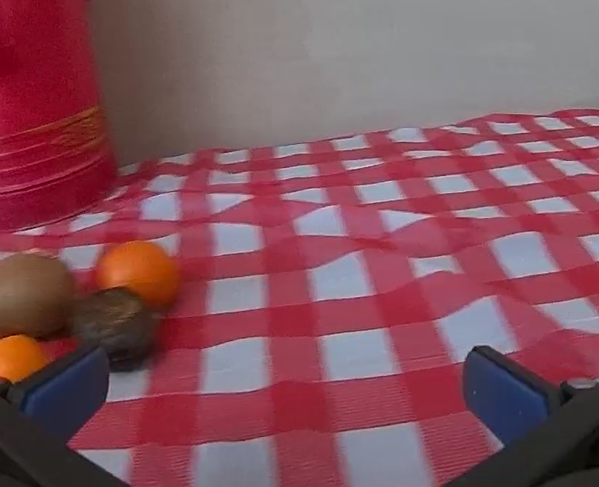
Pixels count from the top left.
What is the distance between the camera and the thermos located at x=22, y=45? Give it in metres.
0.347 m
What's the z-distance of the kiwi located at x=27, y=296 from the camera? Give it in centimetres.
25.2 cm
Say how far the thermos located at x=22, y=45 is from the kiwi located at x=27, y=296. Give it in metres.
0.207 m
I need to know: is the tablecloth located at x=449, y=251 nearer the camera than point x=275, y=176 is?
yes
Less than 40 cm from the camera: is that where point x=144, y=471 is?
yes
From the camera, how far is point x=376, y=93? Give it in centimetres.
53.9 cm
